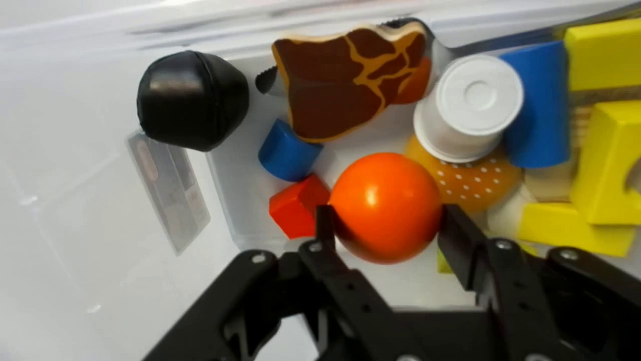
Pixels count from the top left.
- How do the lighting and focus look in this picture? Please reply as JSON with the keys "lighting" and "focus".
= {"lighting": "bright, with pale highlights", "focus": "slightly soft"}
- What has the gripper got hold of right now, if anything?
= A shiny orange ball-like object
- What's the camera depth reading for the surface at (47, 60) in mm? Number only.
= 256
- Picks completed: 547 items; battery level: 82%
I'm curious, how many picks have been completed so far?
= So far, 547 items have been picked.
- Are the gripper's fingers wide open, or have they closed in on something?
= The fingers are closed in around an object.
